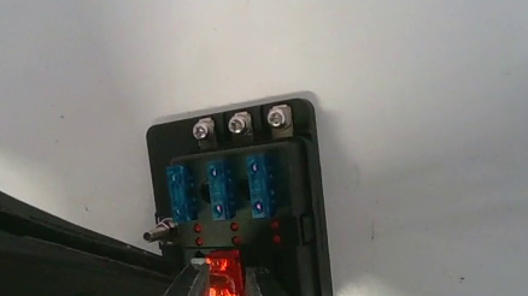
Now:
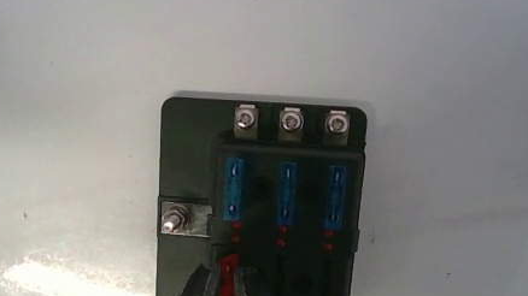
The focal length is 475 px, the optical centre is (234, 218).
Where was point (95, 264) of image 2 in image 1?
hidden
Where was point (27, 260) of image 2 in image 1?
hidden
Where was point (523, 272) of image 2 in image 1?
out of view
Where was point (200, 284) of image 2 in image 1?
on the gripper
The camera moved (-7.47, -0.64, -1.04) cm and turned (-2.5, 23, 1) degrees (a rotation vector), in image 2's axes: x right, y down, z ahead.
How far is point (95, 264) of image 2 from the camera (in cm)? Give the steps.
Match in image 1: hidden, so can't triangulate
Depth ≈ 18.9 cm
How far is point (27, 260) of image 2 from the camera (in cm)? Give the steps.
Match in image 1: hidden, so can't triangulate
Depth ≈ 19.2 cm
